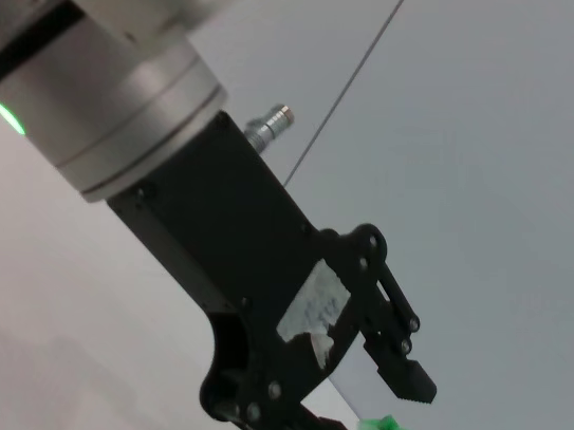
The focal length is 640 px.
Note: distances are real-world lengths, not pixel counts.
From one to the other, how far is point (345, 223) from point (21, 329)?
0.275 meters

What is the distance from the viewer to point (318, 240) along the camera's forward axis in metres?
0.189

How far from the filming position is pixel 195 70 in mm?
164

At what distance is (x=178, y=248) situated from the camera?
0.168 metres

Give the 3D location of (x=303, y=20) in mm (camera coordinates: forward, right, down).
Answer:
(602, 16, -182)

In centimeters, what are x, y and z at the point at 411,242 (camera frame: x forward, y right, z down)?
(50.9, 10.0, 2.2)

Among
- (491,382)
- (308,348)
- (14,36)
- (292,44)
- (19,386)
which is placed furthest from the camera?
(292,44)

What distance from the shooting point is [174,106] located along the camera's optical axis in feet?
0.519

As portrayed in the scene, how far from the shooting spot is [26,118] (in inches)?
6.16

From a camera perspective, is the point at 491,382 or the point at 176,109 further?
the point at 491,382

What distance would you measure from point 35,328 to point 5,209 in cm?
11.5

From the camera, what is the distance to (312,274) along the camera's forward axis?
7.36 inches

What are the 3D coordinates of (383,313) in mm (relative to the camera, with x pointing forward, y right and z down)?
(211, 32, 33)

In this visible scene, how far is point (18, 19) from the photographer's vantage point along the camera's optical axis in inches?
5.67

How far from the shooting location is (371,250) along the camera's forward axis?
20.4 cm

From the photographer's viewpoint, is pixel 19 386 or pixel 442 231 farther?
pixel 442 231

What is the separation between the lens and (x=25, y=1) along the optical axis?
0.469ft

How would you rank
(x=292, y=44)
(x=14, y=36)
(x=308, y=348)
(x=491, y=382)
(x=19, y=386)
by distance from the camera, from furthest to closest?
(x=292, y=44) > (x=491, y=382) > (x=19, y=386) > (x=308, y=348) > (x=14, y=36)

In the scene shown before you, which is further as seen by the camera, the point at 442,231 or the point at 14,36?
the point at 442,231

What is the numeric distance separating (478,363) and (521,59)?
0.733 feet

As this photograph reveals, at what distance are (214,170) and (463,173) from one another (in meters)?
0.350

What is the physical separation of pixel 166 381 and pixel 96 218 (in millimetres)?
171

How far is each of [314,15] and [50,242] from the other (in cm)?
30.9
